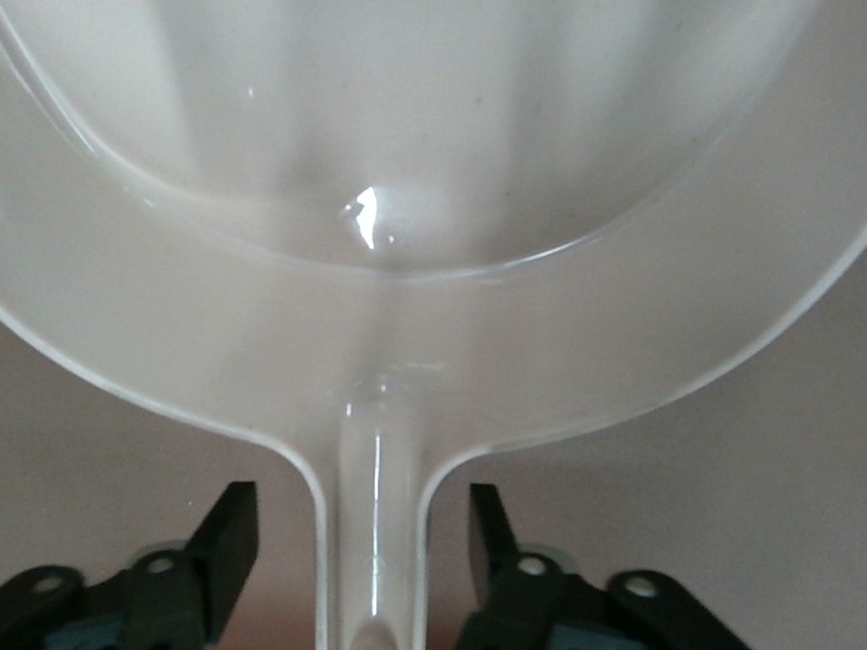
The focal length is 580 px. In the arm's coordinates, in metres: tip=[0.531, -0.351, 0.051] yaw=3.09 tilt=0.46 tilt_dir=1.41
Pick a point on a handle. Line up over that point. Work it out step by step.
Handle: at (372, 547)
Going straight down, the gripper lands at: (361, 532)
Gap right in the picture ≈ 0.005 m
Gap up in the picture ≈ 0.015 m (measured in the arm's xy plane; from this camera angle, the point appears below the landing spot)
Picture right, in the arm's axes = (cos(yaw), sin(yaw)) = (cos(3.09), sin(3.09)) = (-0.999, 0.052)
Picture up, in the arm's axes = (-sin(yaw), cos(yaw)) = (-0.052, -0.999)
Move = gap right × picture right + gap up × picture up = 0.005 × (-0.999, 0.052) + 0.015 × (-0.052, -0.999) = (-0.006, -0.015) m
Goal = tip + move = (0.531, -0.351) + (-0.006, -0.015) = (0.525, -0.366) m
Length of the move = √((-0.006)² + (-0.015)²) = 0.016 m
Lined up already (within 0.02 m)? 0.016 < 0.02, so yes
